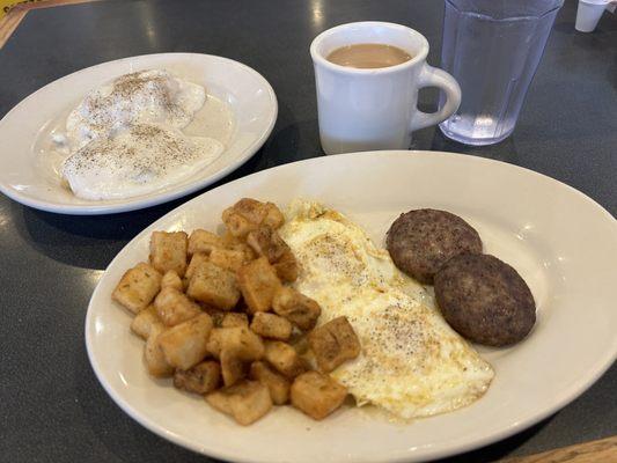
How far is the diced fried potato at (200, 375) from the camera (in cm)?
28.2
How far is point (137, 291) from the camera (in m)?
0.322
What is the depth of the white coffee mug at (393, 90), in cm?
42.5
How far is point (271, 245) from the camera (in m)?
0.342
